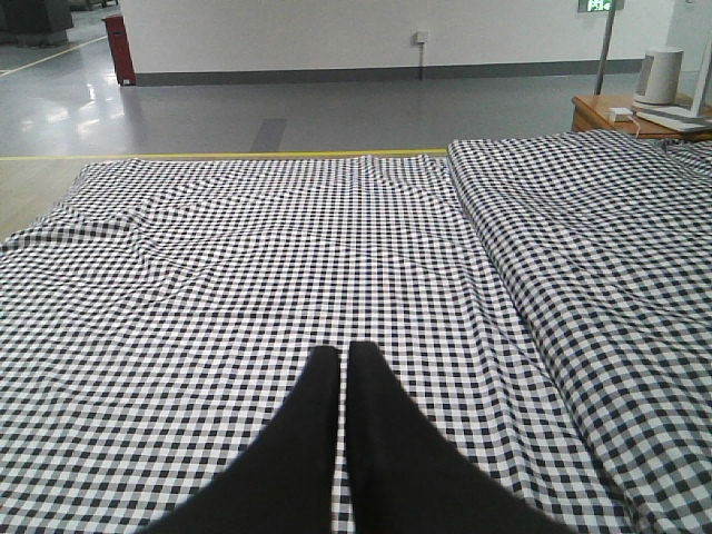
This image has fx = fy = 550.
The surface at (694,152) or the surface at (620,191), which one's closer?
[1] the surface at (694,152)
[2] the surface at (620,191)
2
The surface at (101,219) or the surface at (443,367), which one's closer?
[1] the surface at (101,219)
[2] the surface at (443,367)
2
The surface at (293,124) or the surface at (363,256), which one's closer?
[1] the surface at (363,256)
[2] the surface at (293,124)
1
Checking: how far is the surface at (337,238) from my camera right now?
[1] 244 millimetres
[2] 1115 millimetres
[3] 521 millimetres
2
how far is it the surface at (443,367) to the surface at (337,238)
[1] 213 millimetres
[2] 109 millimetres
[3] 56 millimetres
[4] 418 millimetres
4
